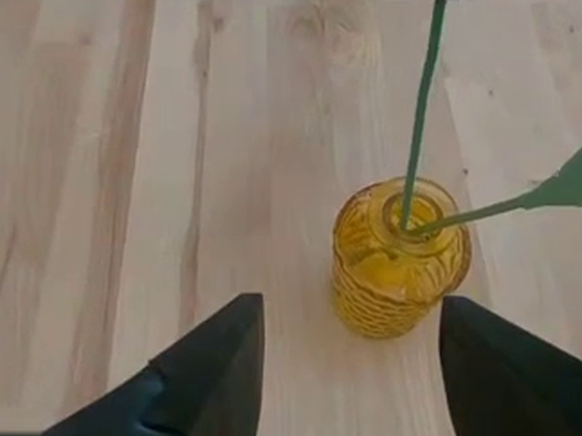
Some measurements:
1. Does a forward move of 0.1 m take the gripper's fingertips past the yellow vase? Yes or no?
No.
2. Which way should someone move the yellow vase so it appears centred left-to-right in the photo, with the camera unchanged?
left
